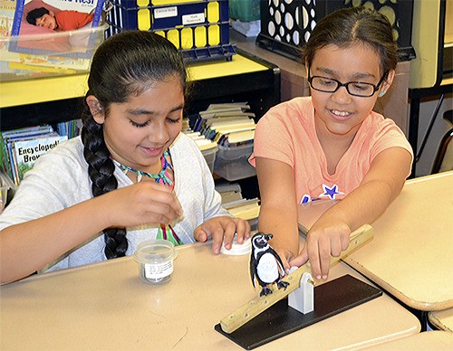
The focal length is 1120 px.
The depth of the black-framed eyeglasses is 207 cm.
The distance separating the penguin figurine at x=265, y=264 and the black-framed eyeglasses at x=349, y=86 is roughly 52 cm.
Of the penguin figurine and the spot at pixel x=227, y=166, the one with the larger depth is the spot at pixel x=227, y=166.
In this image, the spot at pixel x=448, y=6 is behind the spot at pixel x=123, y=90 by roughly 89 cm.
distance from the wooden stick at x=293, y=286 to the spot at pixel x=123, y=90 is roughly 47 cm
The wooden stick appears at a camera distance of 172 cm.
